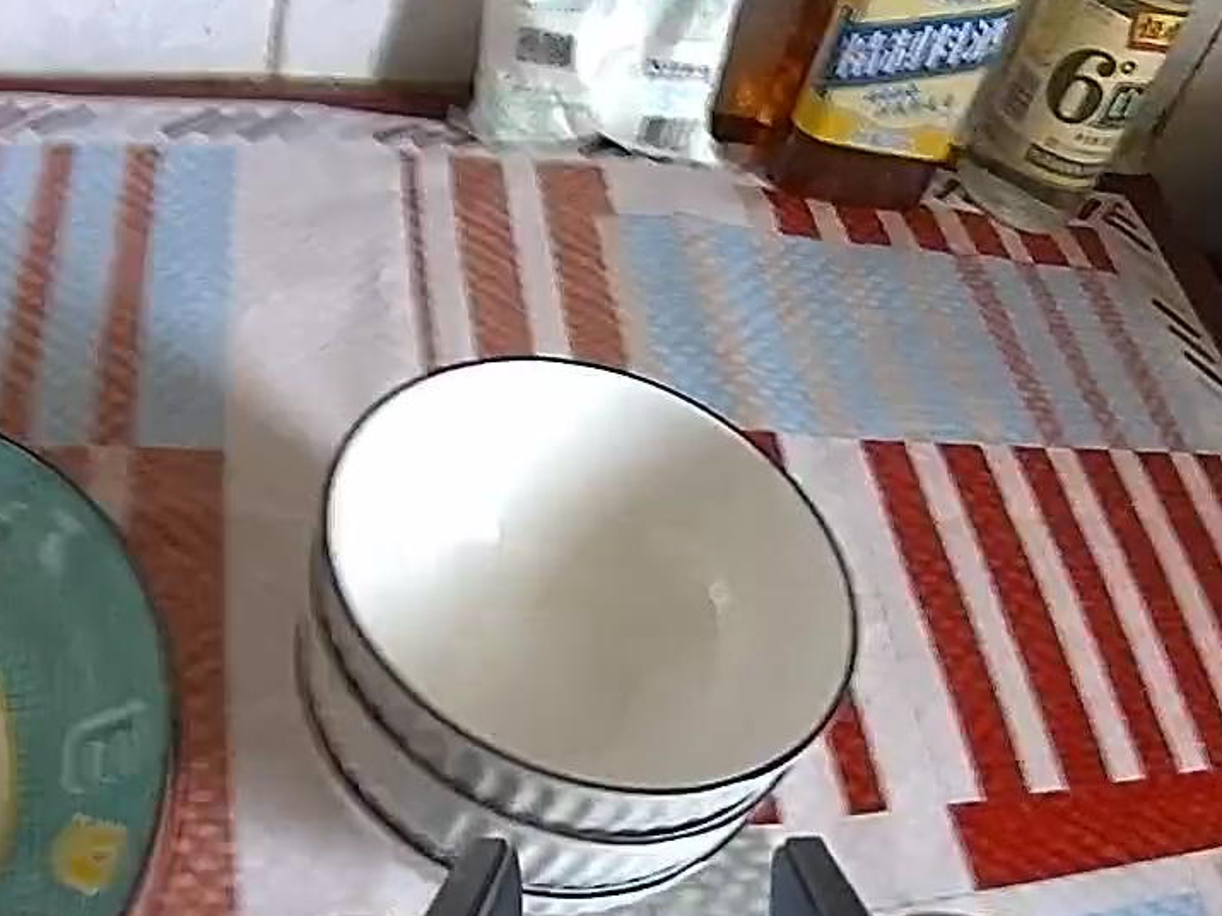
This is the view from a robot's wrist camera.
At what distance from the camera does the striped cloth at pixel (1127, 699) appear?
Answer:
Roughly 41.7 cm.
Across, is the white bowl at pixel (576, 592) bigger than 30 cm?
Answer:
no
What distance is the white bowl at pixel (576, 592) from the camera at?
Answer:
About 29.1 cm.
